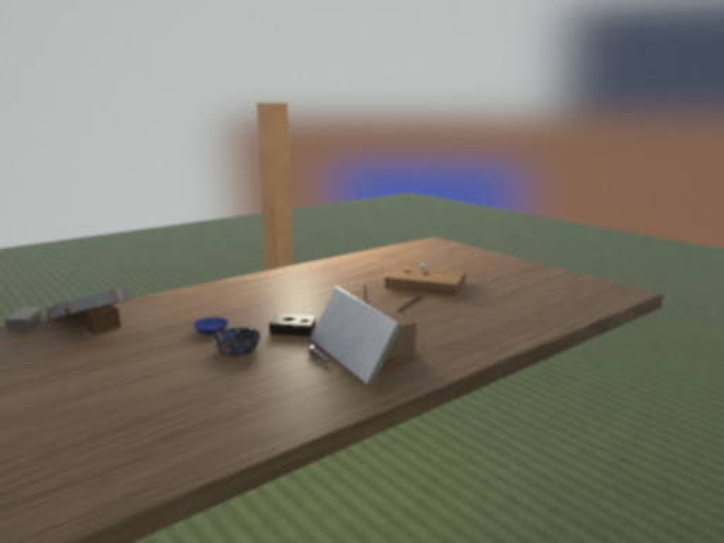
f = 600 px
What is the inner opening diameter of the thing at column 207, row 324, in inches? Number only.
2
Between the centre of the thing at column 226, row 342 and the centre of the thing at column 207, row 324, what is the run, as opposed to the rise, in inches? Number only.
4
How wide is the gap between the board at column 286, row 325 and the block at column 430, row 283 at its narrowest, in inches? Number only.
9
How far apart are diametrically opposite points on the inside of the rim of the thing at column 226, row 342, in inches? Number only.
3
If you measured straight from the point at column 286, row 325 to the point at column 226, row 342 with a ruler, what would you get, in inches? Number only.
4
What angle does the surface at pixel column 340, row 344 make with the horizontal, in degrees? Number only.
59
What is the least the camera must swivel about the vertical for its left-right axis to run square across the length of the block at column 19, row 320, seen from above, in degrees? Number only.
4
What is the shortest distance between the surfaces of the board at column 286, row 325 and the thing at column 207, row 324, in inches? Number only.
3
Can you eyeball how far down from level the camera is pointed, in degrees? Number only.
16
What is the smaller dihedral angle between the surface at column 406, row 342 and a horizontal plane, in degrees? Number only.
90
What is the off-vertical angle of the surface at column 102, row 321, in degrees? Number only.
1
